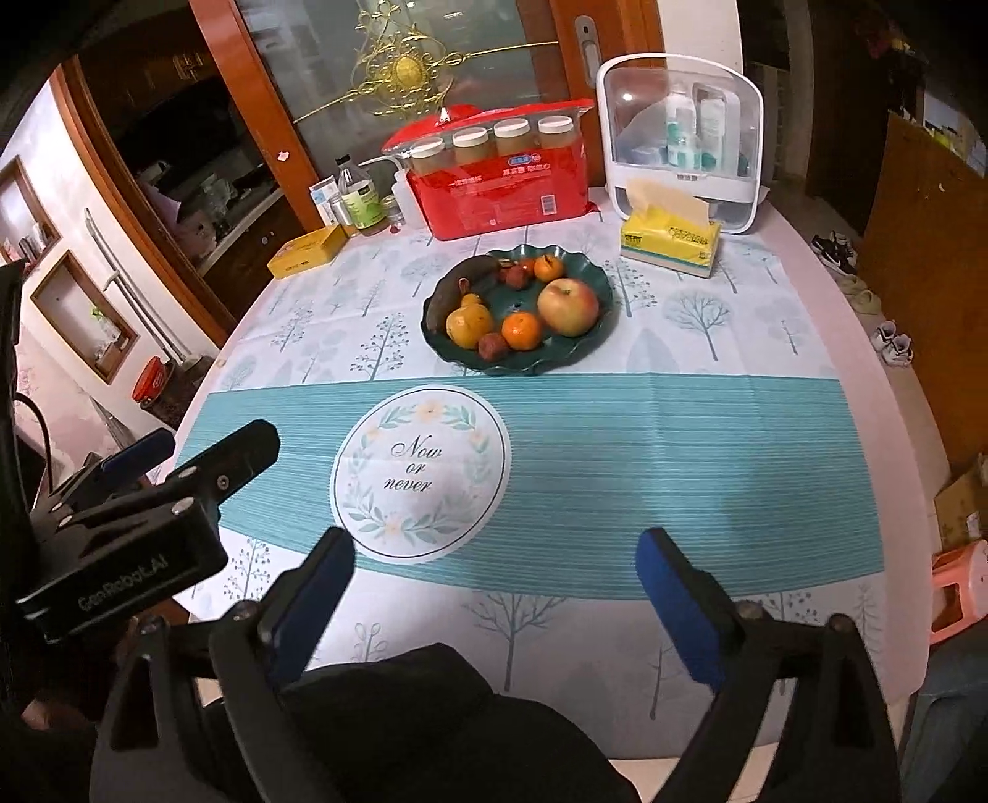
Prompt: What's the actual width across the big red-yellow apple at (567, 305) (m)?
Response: 0.066 m

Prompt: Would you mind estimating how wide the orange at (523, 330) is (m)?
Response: 0.044 m

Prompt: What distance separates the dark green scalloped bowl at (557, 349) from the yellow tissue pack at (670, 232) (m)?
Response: 0.245 m

